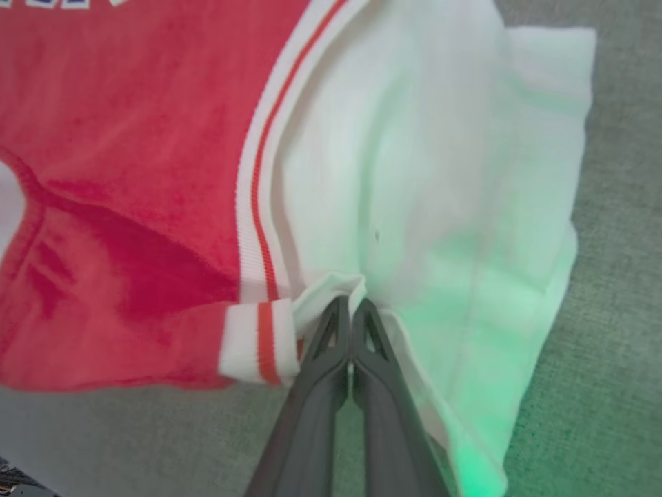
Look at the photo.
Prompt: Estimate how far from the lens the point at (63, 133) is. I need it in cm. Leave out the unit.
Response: 12.1

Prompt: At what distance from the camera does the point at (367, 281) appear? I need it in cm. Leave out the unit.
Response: 9.3

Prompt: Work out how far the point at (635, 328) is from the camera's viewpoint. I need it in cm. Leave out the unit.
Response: 8.3

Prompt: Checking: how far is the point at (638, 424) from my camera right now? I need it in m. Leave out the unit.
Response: 0.081

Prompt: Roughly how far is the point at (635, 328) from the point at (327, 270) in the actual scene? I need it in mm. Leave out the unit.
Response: 81

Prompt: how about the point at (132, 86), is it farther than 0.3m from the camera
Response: No

